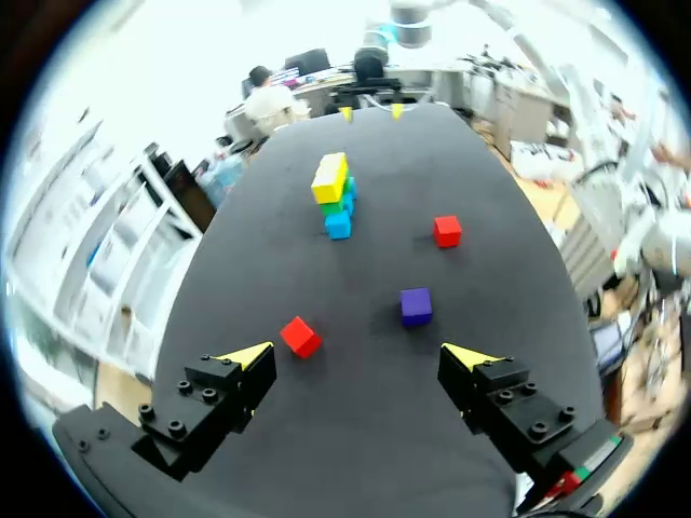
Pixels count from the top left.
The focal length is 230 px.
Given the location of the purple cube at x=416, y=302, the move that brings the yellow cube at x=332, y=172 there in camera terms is 9.7 centimeters to the right, 17.1 centimeters down and 7.2 centimeters back.
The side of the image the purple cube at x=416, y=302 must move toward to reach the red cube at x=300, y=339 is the left.
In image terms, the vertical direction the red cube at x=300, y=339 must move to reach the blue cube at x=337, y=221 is up.
